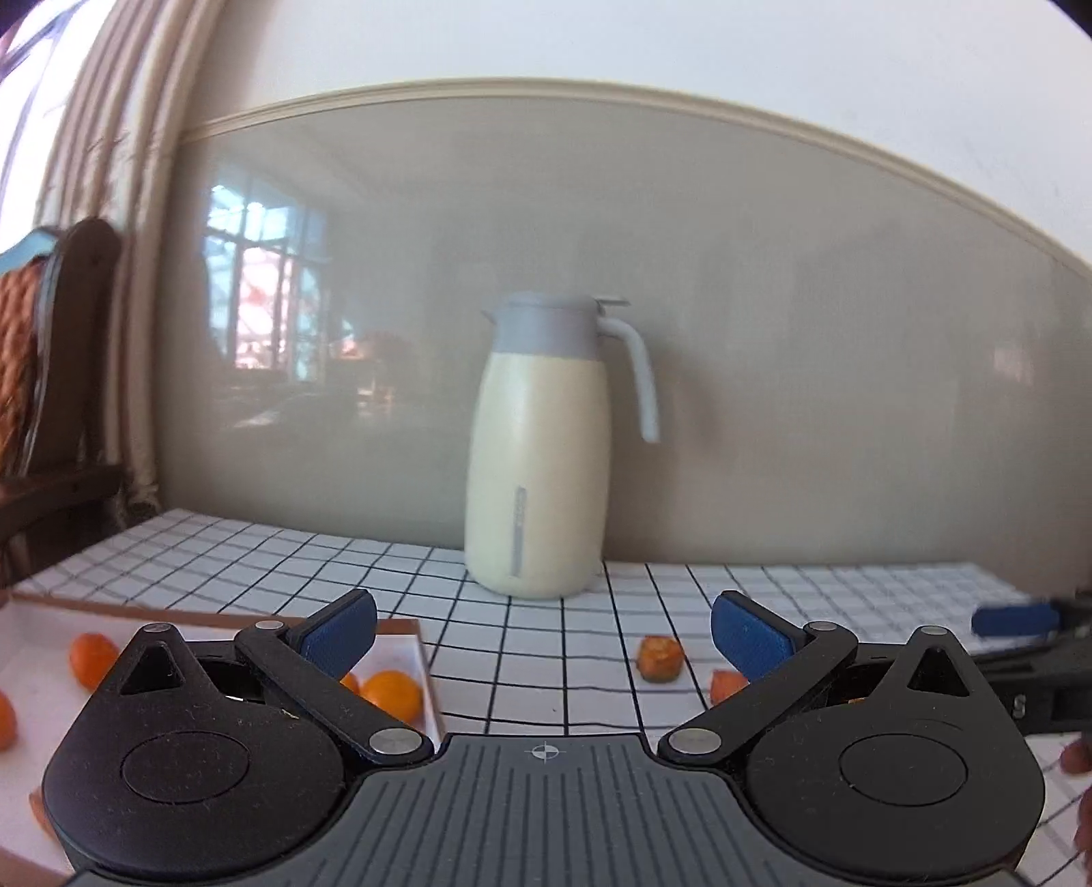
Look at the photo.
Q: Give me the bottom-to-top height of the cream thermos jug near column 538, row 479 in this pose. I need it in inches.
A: Approx. 10.3 inches
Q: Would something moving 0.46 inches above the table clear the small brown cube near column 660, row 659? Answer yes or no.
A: No
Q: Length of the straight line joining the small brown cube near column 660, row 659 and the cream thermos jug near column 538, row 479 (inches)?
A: Approx. 7.2 inches
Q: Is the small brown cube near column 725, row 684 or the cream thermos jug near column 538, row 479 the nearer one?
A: The small brown cube
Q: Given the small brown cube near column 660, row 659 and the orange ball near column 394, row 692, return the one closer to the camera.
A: The orange ball
